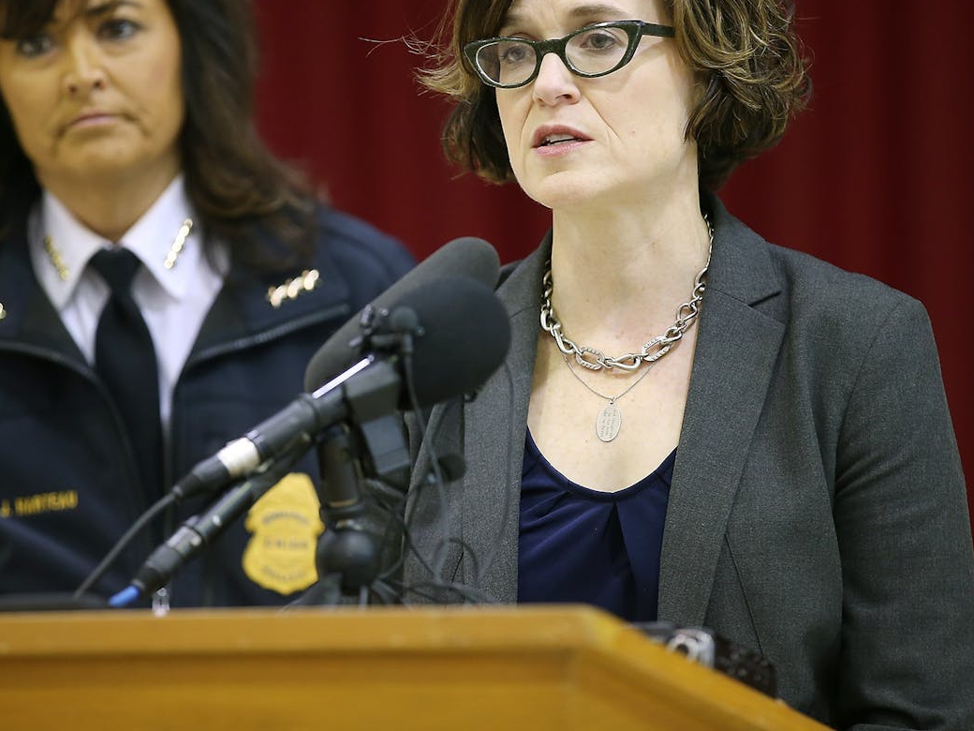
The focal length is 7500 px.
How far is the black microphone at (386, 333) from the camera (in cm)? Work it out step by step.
Edge pixels: (219, 494), (461, 276)
Actual span across the line of sight ≈ 20.9 cm
Span in pixels = √((461 − 219)² + (494 − 276)²) = 326 px
Depth = focal length × actual span ÷ span in pixels = 7500 × 20.9 ÷ 326 = 480.8 cm
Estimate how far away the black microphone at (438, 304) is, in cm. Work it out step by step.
Edge pixels: (307, 392), (488, 243)
Actual span across the line of sight ≈ 15.3 cm
Span in pixels = √((488 − 307)² + (392 − 243)²) = 234 px
Depth = focal length × actual span ÷ span in pixels = 7500 × 15.3 ÷ 234 = 490.4 cm
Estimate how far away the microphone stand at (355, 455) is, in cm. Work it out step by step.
Edge pixels: (367, 309), (349, 599)
Actual span across the line of sight ≈ 18.5 cm
Span in pixels = √((367 − 349)² + (599 − 309)²) = 291 px
Depth = focal length × actual span ÷ span in pixels = 7500 × 18.5 ÷ 291 = 476.8 cm
